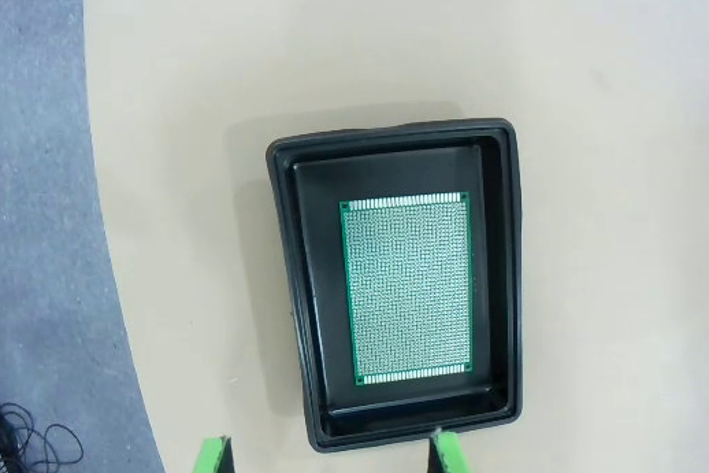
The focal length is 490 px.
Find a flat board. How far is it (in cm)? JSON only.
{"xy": [409, 289], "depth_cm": 30.3}
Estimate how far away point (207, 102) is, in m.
0.267
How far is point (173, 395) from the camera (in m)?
0.321
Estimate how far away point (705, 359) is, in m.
0.336
